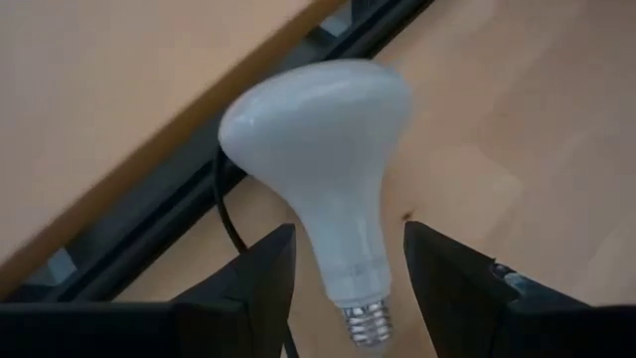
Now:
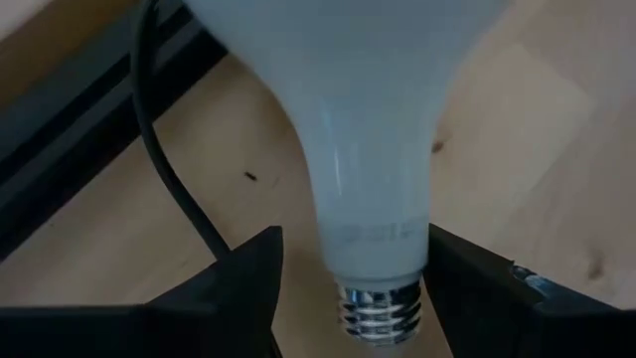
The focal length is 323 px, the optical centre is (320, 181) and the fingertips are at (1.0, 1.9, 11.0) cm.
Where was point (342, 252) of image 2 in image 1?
[335, 283]
